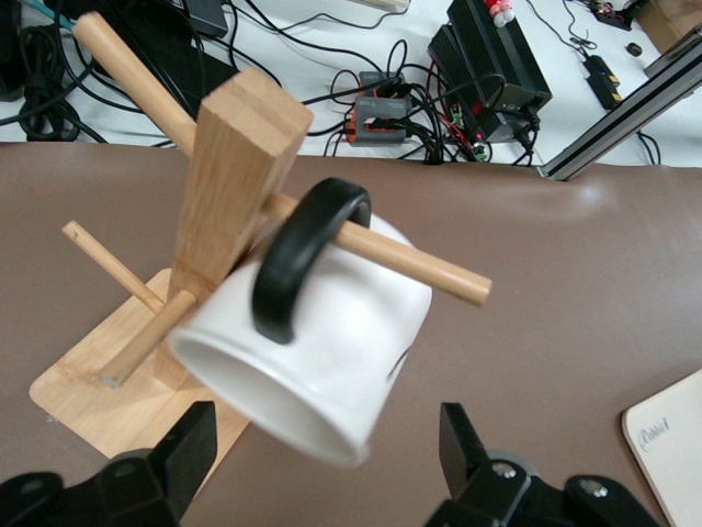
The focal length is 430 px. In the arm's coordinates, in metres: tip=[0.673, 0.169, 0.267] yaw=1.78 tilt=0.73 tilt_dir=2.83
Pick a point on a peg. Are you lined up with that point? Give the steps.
Peg: pixel (422, 266)
Where the gripper would land if it went straight down: (327, 429)
Offset right in the picture ~ 0.009 m
Offset up in the picture ~ 0.040 m
Picture right, in the arm's axes = (cos(yaw), sin(yaw)) = (cos(1.78), sin(1.78)) = (-0.208, 0.978)
Picture up, in the arm's axes = (-sin(yaw), cos(yaw)) = (-0.978, -0.208)
Move = offset right * picture right + offset up * picture up = 0.009 * (-0.208, 0.978) + 0.040 * (-0.978, -0.208) = (-0.041, 0.000) m
Goal = tip + move = (0.673, 0.169) + (-0.041, 0.000) = (0.632, 0.169) m
Distance to move = sqrt((-0.041)**2 + 0.000**2) = 0.041 m
Lined up (within 0.02 m)? 0.041 >= 0.02, so no
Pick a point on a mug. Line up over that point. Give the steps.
Mug: pixel (312, 352)
Where the gripper would land if it went straight down: (327, 429)
Offset right in the picture ~ -0.015 m
Offset up in the picture ~ 0.022 m
Picture right, in the arm's axes = (cos(yaw), sin(yaw)) = (cos(1.78), sin(1.78)) = (-0.208, 0.978)
Picture up, in the arm's axes = (-sin(yaw), cos(yaw)) = (-0.978, -0.208)
Move = offset right * picture right + offset up * picture up = -0.015 * (-0.208, 0.978) + 0.022 * (-0.978, -0.208) = (-0.018, -0.019) m
Goal = tip + move = (0.673, 0.169) + (-0.018, -0.019) = (0.655, 0.150) m
Distance to move = sqrt((-0.018)**2 + (-0.019)**2) = 0.026 m
Already lined up (within 0.02 m)? 0.026 >= 0.02, so no
